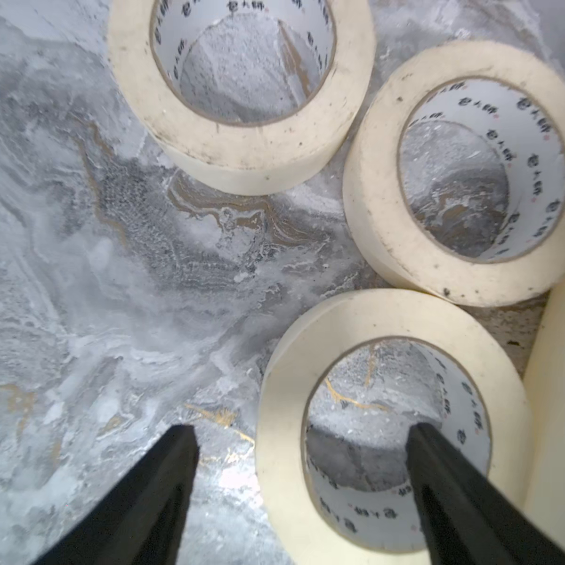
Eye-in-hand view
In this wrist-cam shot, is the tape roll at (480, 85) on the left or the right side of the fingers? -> From what I can see, right.
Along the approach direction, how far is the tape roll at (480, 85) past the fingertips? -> 10.7 cm along the approach axis.
